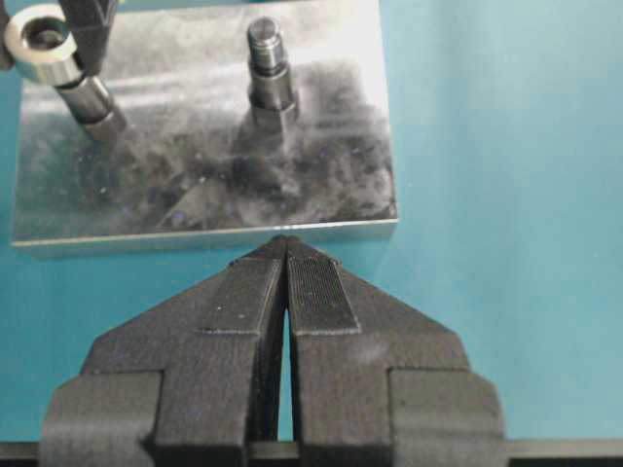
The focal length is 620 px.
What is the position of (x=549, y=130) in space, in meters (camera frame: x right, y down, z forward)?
(0.106, -0.042, 0.262)

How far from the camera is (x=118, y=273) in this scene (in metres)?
0.253

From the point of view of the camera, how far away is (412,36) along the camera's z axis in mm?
277

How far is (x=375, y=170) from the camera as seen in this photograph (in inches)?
9.33

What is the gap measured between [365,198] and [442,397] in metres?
0.161

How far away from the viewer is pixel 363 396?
0.253 feet

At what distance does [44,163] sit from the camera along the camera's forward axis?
24.4cm

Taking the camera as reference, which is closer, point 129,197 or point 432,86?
point 129,197

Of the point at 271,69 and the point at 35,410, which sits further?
the point at 35,410

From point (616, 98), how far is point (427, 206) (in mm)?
96

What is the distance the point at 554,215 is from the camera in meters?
0.251

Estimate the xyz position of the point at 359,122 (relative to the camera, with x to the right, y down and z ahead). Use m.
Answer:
(0.023, -0.042, 0.243)

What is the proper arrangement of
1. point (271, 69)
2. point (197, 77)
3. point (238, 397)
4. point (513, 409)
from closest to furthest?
point (238, 397) → point (271, 69) → point (513, 409) → point (197, 77)

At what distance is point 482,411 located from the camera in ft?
0.246

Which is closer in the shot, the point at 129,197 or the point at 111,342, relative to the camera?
the point at 111,342

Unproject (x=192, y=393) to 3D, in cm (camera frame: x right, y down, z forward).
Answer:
(-1.3, 2.1, 7.7)

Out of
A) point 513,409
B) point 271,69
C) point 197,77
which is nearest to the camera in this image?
point 271,69

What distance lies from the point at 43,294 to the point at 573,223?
218 mm

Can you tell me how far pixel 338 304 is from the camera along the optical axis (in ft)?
0.332

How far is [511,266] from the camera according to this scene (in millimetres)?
246

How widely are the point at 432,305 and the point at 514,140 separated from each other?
80mm

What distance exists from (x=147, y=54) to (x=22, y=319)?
0.392ft

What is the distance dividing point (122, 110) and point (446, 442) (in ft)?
0.689
